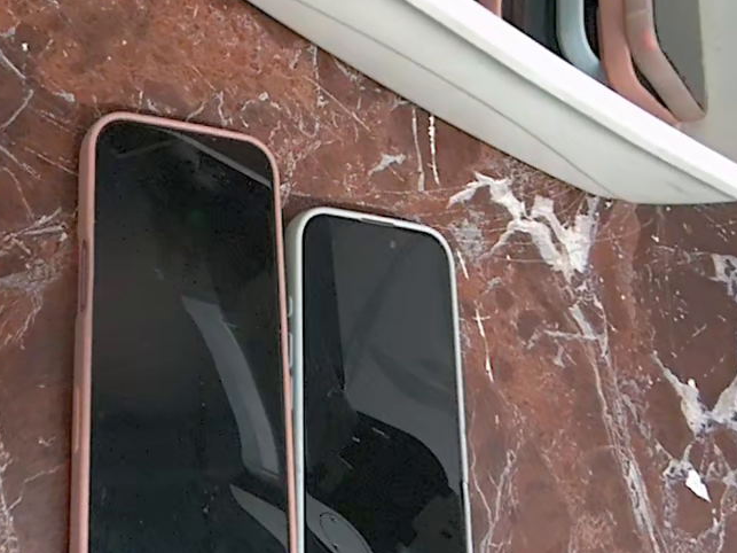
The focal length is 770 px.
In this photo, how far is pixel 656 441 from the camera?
15.73 inches

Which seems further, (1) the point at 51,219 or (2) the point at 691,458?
(2) the point at 691,458

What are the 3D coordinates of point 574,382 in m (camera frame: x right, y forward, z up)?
(0.082, 0.372, -0.041)

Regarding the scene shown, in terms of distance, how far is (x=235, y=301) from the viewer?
258 millimetres

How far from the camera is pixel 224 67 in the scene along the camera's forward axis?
28.2cm

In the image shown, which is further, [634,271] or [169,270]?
[634,271]

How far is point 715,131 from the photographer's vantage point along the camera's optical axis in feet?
1.369

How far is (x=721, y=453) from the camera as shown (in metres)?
0.428

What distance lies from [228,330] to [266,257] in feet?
0.096

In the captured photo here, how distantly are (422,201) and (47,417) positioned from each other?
17.6 centimetres

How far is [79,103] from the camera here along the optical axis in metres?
0.242

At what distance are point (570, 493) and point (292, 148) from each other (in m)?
0.177

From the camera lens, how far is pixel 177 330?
0.243m

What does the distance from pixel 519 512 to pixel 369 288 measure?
108 mm

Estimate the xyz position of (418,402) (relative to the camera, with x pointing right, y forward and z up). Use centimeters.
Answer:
(1.4, 30.1, -4.2)

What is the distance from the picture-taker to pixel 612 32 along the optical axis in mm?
373

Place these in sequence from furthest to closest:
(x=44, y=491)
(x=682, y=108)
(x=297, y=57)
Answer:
(x=682, y=108)
(x=297, y=57)
(x=44, y=491)

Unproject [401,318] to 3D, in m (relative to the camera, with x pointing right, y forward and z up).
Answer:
(0.009, 0.303, -0.014)

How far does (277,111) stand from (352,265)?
6.2 centimetres

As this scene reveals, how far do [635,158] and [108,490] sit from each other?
0.223m

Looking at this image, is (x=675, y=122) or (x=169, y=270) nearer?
(x=169, y=270)

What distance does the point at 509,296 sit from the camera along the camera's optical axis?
0.356 meters

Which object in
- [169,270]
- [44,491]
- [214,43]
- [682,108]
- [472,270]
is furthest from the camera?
[682,108]
